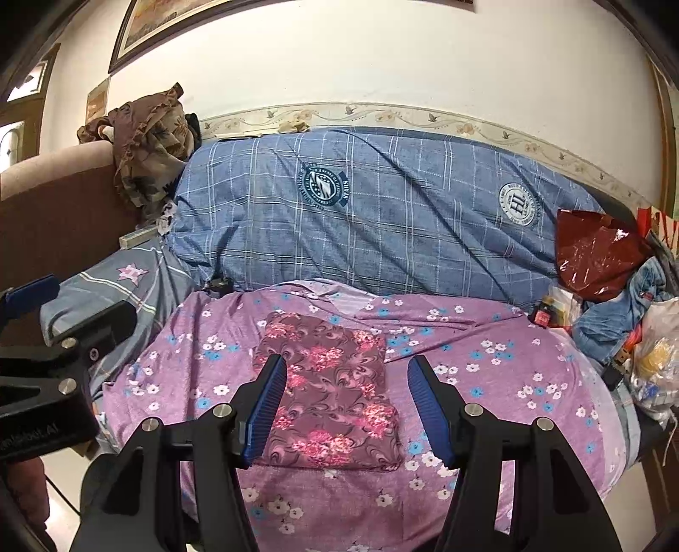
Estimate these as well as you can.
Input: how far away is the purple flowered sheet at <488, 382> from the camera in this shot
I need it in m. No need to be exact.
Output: 0.39 m
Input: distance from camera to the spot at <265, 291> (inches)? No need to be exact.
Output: 26 in
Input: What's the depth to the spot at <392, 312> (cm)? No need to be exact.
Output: 56 cm
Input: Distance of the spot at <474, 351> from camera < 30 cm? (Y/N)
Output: N
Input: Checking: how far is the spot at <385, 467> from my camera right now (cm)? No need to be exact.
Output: 27 cm
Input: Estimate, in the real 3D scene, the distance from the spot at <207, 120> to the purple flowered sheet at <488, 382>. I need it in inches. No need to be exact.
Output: 50 in
